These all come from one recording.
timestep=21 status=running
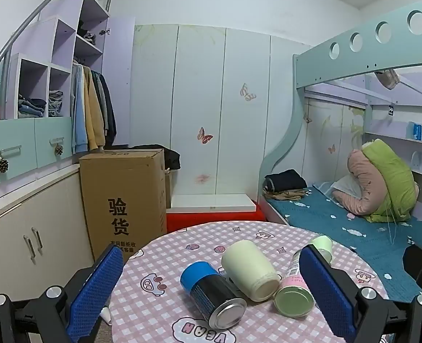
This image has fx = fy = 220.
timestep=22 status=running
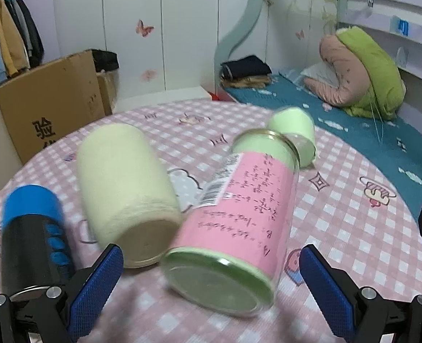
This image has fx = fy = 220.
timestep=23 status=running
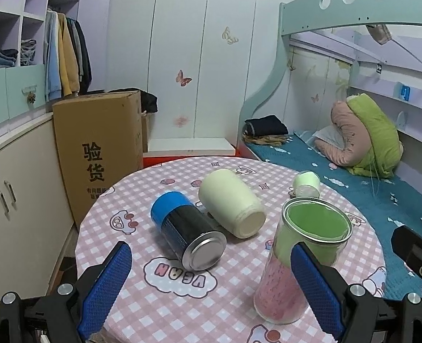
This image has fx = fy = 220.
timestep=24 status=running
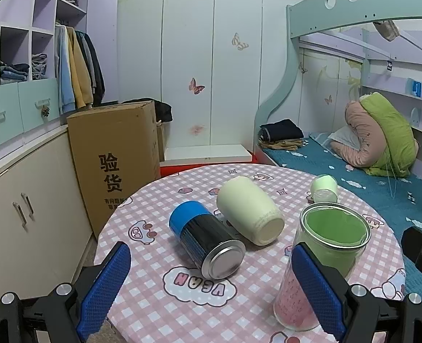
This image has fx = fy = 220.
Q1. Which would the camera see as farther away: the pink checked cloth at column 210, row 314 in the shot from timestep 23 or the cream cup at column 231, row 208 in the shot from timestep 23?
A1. the cream cup

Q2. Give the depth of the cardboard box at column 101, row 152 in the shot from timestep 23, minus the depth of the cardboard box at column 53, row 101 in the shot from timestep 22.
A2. 31.1 centimetres

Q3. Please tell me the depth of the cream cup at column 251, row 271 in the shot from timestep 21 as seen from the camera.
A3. 33.9 centimetres

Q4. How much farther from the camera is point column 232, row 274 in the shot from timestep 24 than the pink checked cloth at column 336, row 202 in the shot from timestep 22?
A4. 7.6 centimetres

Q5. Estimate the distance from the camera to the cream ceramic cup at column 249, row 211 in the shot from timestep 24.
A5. 31.7 centimetres

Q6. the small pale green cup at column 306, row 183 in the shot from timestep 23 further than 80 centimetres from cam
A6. no

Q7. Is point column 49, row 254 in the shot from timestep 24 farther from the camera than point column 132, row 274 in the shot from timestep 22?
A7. yes

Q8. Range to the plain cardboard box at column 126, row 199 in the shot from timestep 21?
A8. 112.4 centimetres

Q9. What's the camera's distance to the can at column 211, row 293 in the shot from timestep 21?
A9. 28.7 centimetres

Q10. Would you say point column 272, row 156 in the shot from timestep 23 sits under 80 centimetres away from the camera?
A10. no

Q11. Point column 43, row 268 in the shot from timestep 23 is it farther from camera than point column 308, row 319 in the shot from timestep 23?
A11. yes

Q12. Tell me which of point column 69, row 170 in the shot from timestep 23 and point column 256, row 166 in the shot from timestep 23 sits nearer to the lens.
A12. point column 256, row 166 in the shot from timestep 23

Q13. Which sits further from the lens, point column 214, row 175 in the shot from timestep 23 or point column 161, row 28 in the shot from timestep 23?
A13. point column 161, row 28 in the shot from timestep 23

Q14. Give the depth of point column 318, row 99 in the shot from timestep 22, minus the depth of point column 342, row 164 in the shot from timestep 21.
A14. -67.4 centimetres

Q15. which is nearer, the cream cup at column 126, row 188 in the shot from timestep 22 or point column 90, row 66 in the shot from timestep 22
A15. the cream cup at column 126, row 188 in the shot from timestep 22

